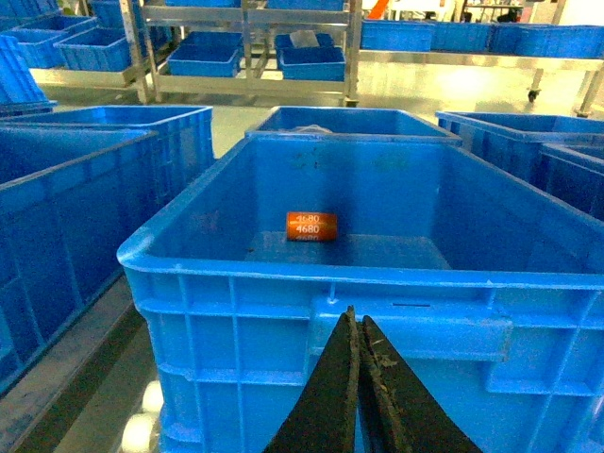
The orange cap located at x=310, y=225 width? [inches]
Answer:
around 1.8 inches
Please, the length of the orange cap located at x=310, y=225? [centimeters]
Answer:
around 7.9 centimeters
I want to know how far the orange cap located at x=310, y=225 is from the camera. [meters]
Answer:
around 0.591 meters
